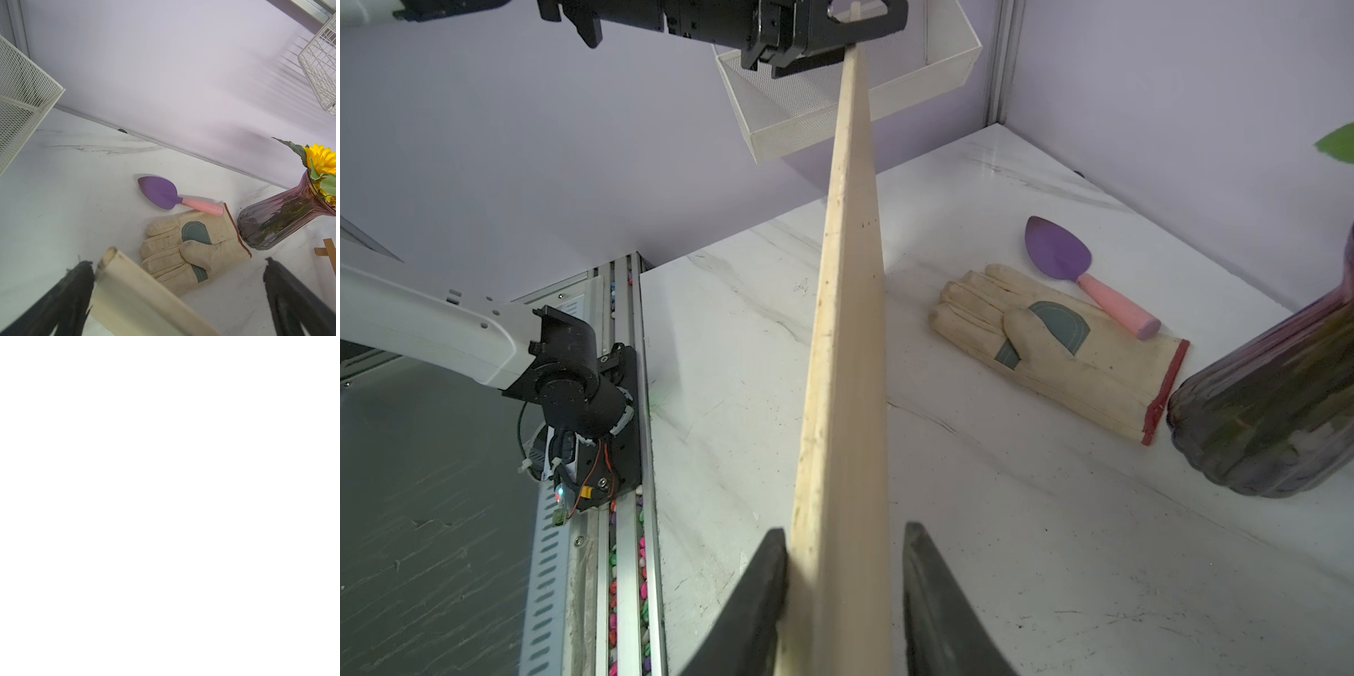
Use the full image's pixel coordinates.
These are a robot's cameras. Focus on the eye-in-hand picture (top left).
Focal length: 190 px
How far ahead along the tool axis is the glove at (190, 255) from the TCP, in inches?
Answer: 7.7 in forward.
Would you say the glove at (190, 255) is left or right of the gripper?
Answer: Easy: right.
